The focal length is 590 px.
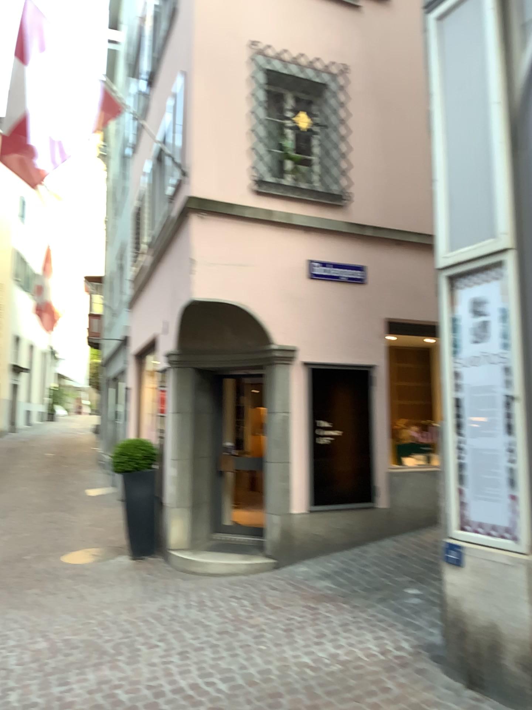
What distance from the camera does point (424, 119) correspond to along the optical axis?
4.83m

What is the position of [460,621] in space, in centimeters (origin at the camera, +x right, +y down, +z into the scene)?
(109, 152, 326)

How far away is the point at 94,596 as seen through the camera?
489cm

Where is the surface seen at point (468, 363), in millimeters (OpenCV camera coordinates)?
(1177, 93, 3395)

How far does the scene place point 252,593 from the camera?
4.91m

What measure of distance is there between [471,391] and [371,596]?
2.25m

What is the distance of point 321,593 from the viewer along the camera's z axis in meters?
4.85

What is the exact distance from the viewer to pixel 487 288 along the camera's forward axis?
10.9 ft

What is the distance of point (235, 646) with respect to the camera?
12.5ft

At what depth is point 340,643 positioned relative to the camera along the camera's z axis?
3781 millimetres

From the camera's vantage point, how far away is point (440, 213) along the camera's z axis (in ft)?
11.6

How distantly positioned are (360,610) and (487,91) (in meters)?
3.63

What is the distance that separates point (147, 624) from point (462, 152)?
12.6 ft

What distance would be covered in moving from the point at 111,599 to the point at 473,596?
2988mm

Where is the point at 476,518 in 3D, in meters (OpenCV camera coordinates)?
(1.19, 0.96, 3.31)

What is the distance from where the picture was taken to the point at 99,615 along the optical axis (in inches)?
174
